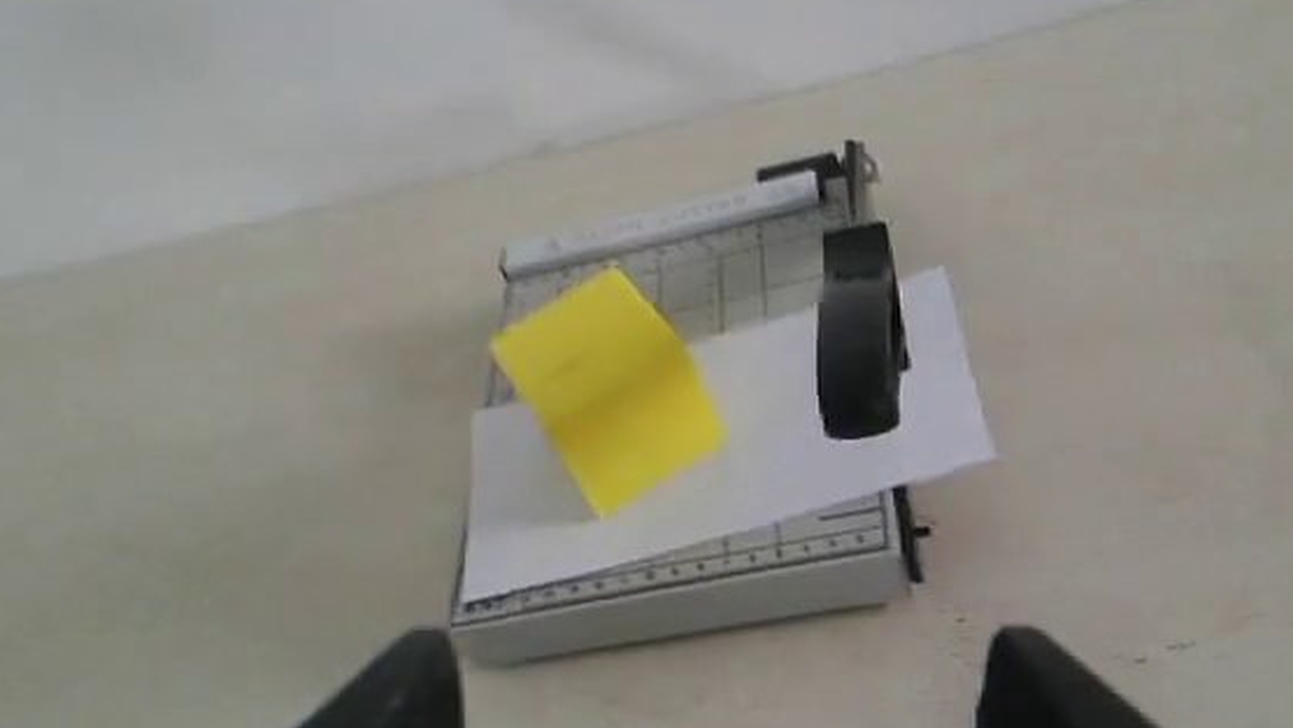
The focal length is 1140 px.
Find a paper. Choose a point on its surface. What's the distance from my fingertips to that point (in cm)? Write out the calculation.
Where the fingertips would meet: pixel (722, 707), depth: about 12.0 cm
Paper: pixel (598, 364), depth: about 42.3 cm
Forward = object depth - fingertip depth = 42.3 - 12.0 = 30.3 cm
Right of the fingertips: about -4.7 cm
Down from the fingertips: about -4.6 cm
Distance = sqrt(forward^2 + right^2 + down^2) = sqrt(30.3^2 + (-4.7)^2 + (-4.6)^2) = 31.0 cm
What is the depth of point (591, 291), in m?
0.451
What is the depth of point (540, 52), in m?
0.653
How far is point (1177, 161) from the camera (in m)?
0.540
